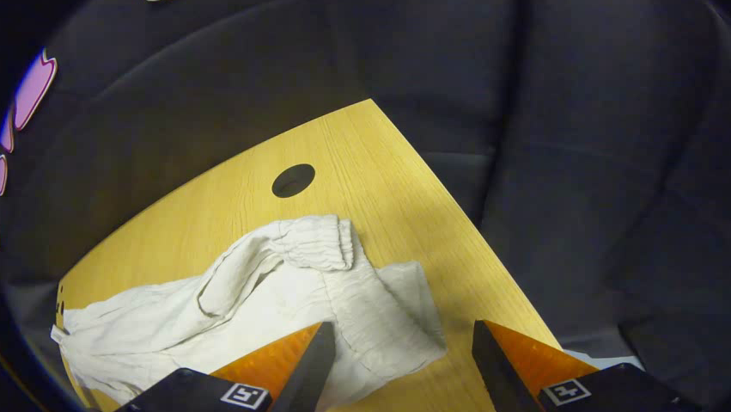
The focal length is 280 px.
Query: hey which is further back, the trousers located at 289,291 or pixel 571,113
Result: Pixel 571,113 is further.
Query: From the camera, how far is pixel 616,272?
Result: 30.8cm or so.
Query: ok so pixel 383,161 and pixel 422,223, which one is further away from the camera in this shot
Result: My answer is pixel 383,161.
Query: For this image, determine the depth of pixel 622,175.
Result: Roughly 25.8cm.
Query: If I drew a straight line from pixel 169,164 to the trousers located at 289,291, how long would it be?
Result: About 32.6cm, straight-line.
